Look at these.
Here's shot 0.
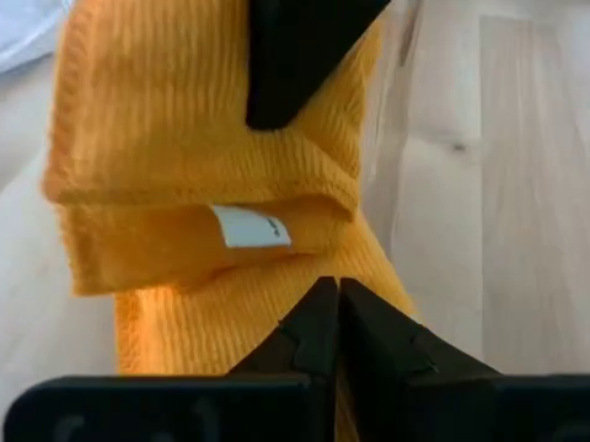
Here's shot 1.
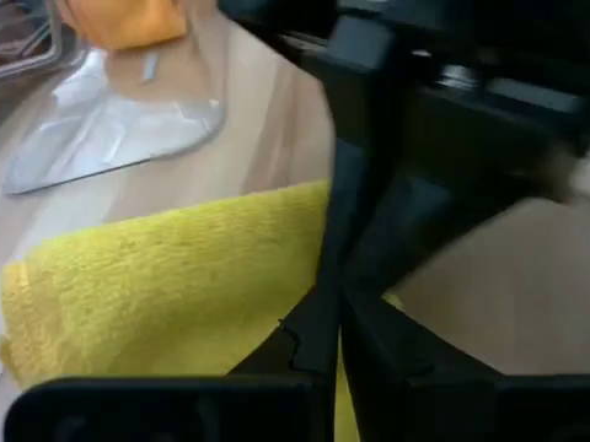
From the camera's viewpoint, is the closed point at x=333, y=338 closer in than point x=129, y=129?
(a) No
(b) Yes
(b) Yes
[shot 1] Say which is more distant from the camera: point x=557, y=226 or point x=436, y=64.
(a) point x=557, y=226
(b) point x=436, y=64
(a) point x=557, y=226
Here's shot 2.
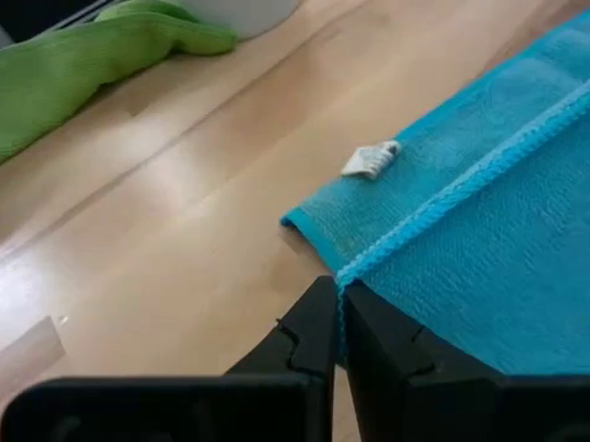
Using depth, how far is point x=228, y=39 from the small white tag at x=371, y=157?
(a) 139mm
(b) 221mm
(a) 139mm
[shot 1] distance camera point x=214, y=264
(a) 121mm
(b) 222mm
(a) 121mm
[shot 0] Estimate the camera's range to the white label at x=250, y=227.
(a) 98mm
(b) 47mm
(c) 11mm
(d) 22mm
(a) 98mm
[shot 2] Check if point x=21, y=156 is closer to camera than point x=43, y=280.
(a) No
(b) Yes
(a) No
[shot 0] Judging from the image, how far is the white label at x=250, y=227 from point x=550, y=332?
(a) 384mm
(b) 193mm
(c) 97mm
(c) 97mm
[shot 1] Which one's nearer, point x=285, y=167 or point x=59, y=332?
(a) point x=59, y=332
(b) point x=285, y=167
(a) point x=59, y=332
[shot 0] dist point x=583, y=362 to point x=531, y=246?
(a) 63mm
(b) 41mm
(b) 41mm
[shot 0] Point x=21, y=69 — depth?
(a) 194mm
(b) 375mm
(a) 194mm
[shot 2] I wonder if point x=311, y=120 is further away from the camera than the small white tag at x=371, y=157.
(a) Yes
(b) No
(a) Yes
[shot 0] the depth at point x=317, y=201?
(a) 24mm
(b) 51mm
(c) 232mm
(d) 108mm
(d) 108mm
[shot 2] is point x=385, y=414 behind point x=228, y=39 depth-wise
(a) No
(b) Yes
(a) No
